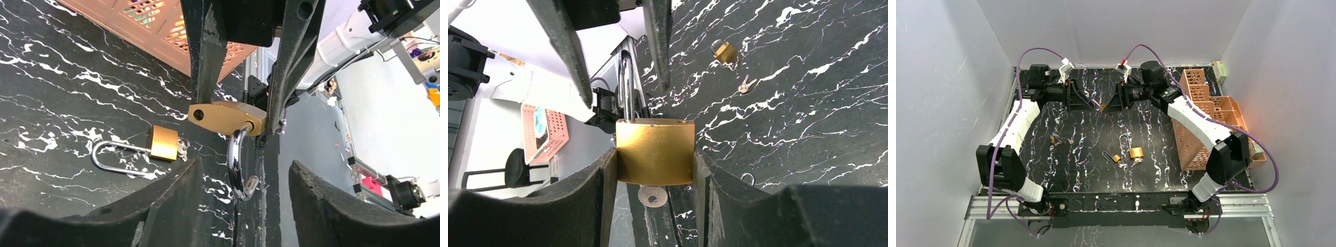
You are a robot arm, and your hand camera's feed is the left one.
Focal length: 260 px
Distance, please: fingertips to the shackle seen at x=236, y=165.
1.3 centimeters
